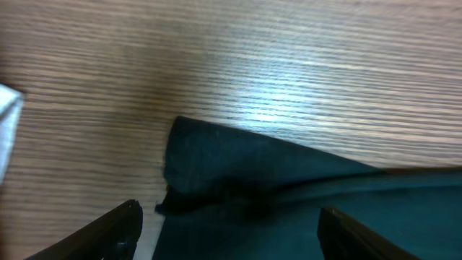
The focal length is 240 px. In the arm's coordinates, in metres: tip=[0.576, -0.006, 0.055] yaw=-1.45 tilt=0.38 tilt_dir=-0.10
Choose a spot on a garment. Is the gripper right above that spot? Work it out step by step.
Garment: pixel (254, 183)
Spot straight below the gripper: (223, 177)
Gap right in the image ≈ 0.021 m
Gap up in the image ≈ -0.005 m
Image right, in the arm's axes = (cos(yaw), sin(yaw)) = (cos(-1.45), sin(-1.45)) = (0.121, -0.993)
Image up, in the arm's axes = (-sin(yaw), cos(yaw)) = (0.993, 0.121)
Move = gap right × image right + gap up × image up = 0.021 × (0.121, -0.993) + (-0.005) × (0.993, 0.121) = (-0.002, -0.021) m
Goal = tip + move = (0.576, -0.006) + (-0.002, -0.021) = (0.574, -0.027) m
Distance to move = √((-0.002)² + (-0.021)²) = 0.021 m
Lined up (within 0.02 m)? 0.021 ≥ 0.02, so no
